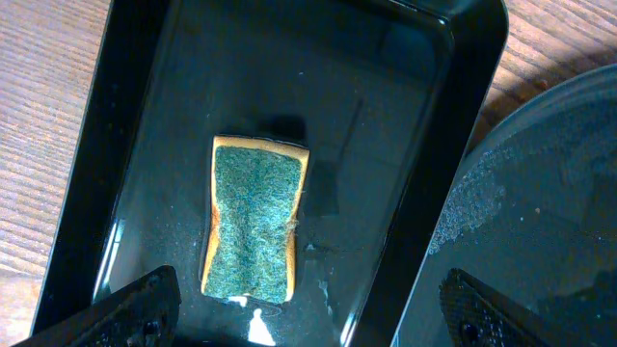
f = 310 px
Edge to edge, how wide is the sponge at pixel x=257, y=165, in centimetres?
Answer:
about 4.6 cm
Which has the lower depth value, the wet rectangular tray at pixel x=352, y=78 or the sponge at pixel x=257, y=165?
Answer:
the sponge
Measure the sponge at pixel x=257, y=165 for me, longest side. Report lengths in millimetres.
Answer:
about 91 mm
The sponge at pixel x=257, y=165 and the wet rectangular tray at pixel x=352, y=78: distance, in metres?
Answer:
about 0.081 m
